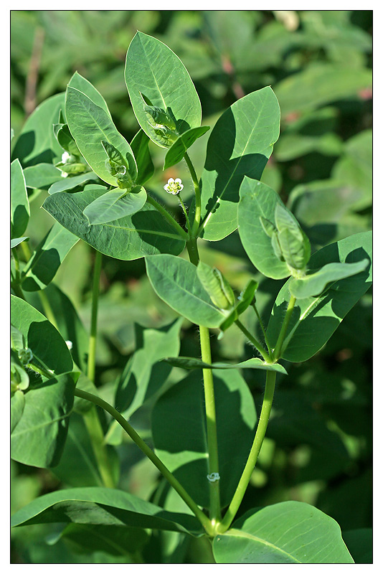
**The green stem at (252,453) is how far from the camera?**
33.9 centimetres from the camera.

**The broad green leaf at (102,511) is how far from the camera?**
34.4 centimetres from the camera.

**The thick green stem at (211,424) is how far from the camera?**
35.6 centimetres from the camera.

